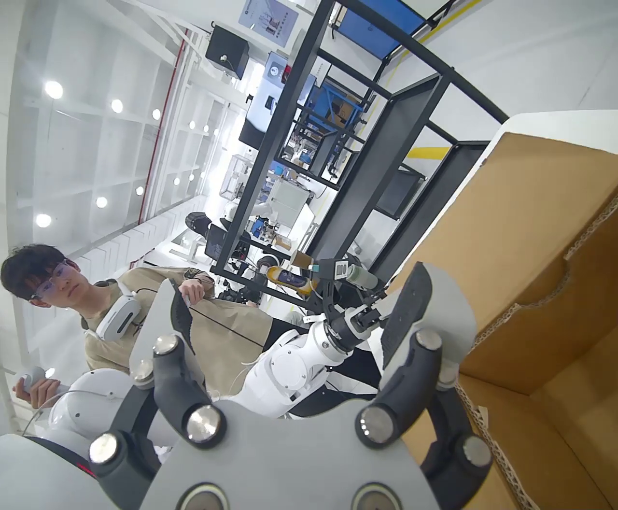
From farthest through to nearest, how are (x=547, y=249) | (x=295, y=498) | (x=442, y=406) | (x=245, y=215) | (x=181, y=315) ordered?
(x=245, y=215) → (x=547, y=249) → (x=181, y=315) → (x=442, y=406) → (x=295, y=498)

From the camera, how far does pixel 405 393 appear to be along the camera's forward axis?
63 mm

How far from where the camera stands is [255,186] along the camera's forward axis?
0.66 m

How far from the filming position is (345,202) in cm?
89.2

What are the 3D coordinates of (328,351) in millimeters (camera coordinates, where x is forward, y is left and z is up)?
(369, -45, -148)

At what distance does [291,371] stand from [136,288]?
0.70m

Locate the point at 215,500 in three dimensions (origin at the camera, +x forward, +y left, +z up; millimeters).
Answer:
(51, 19, -55)

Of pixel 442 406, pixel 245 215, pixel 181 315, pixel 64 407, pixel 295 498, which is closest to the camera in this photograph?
pixel 295 498

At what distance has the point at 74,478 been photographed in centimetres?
26.7

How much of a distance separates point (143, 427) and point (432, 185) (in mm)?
1177

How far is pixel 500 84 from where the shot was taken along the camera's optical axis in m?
1.28

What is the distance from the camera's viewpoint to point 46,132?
2732mm

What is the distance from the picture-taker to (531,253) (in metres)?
0.19

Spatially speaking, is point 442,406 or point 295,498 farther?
point 442,406

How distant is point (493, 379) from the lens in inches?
9.57

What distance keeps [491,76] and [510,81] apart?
0.22 metres

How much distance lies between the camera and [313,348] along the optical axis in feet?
1.23

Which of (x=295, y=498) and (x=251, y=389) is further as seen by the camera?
(x=251, y=389)

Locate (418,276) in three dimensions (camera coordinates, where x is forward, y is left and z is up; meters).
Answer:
(0.094, -0.048, -0.008)

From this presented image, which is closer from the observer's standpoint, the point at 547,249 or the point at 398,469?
the point at 398,469

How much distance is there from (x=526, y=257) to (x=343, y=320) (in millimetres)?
236

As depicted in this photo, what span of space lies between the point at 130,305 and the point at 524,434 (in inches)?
36.31

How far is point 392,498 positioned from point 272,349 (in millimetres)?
399
